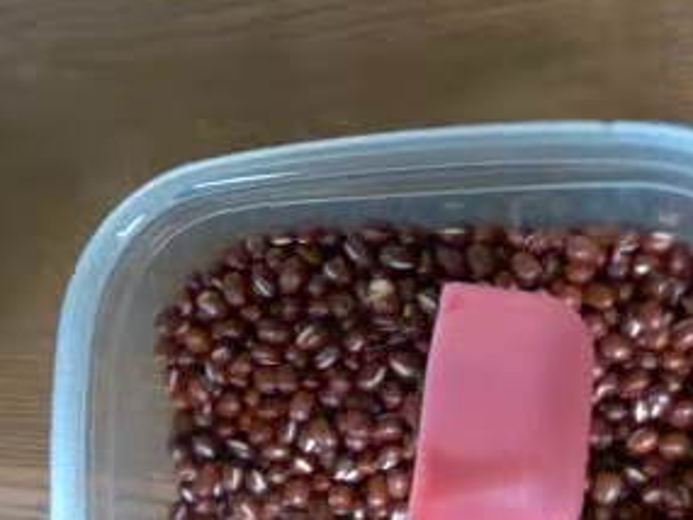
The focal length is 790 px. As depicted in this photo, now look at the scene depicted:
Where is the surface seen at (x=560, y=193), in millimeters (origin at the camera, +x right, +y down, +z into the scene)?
(43, -13, 156)

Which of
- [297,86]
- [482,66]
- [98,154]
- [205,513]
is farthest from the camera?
[98,154]

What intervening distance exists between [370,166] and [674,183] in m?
0.058

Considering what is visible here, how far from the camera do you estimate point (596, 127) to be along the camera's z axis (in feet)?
0.465

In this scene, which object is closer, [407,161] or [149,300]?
[407,161]

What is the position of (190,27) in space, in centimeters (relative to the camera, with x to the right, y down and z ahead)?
(-5.0, -7.6, 27.2)

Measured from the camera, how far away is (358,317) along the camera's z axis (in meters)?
0.182

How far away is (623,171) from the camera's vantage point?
14.4 centimetres

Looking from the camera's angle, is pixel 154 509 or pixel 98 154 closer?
pixel 154 509

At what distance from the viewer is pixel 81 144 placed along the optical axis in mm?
281

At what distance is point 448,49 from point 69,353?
137 millimetres

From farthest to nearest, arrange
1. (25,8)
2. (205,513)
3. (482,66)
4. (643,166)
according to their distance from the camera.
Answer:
(25,8) → (482,66) → (205,513) → (643,166)

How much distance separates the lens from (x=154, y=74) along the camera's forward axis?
27.5 centimetres

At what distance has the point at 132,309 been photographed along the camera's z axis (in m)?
0.185

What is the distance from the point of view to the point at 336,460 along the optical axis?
18.2cm

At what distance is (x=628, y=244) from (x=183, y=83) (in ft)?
0.534

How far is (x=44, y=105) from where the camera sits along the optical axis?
290 millimetres

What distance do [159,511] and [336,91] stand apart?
0.133 meters

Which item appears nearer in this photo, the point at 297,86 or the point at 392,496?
the point at 392,496

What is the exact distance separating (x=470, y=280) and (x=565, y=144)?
0.040 metres

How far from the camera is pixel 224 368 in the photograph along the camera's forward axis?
7.51 inches

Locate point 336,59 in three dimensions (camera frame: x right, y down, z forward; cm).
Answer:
(-0.2, -6.1, 25.0)

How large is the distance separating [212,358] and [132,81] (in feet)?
0.414
